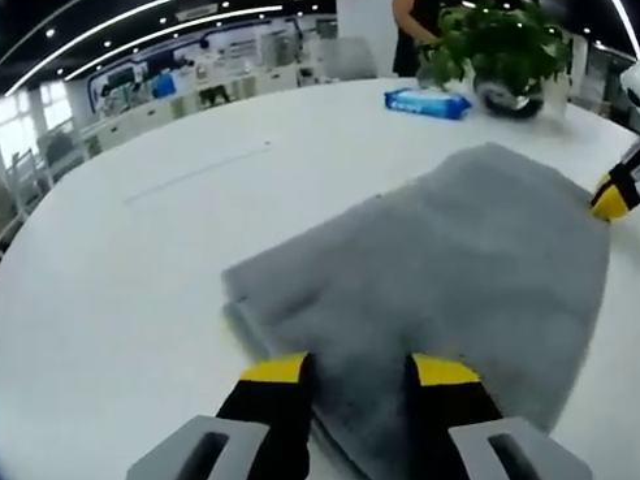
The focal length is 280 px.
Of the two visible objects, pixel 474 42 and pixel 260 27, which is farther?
pixel 260 27

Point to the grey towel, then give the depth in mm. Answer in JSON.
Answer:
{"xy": [436, 279], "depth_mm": 150}

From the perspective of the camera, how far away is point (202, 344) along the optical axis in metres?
0.15

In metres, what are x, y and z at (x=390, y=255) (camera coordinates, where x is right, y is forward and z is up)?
(0.044, 0.167, -0.010)

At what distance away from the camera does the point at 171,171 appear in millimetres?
404

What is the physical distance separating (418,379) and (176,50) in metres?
6.08

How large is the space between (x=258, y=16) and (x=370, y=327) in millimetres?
6109

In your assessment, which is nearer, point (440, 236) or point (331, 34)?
point (440, 236)

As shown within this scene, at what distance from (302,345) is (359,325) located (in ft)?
0.10

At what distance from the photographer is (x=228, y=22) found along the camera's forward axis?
157.46 inches

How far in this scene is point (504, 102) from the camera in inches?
17.68

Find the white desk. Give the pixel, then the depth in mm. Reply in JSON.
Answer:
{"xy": [124, 266], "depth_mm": 222}

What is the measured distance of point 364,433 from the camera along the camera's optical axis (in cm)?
9.4

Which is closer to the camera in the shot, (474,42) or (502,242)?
(502,242)

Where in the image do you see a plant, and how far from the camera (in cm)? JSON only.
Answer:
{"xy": [494, 51], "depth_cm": 38.2}

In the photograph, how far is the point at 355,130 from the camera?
423mm

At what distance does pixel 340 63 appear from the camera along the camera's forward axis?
204.5cm

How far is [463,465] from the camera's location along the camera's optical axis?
0.138 ft

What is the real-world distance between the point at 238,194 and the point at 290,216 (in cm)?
8.5

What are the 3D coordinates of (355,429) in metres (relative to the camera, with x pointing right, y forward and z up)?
(0.012, 0.096, -0.080)
